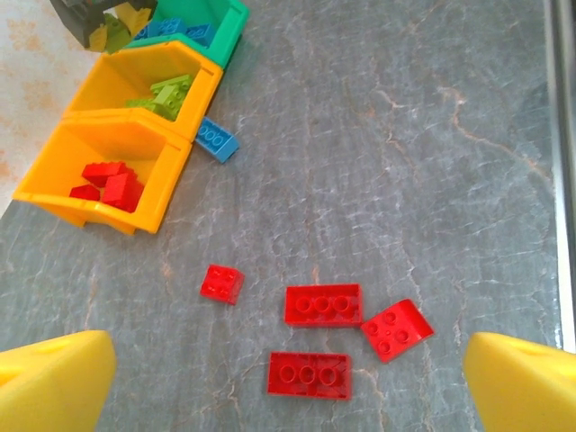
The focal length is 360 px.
> How far must you still advance to be level with the blue brick at x=212, y=139?
~356 millimetres
> Determine whether the blue brick at x=212, y=139 is positioned to the right of the gripper in the frame.
nope
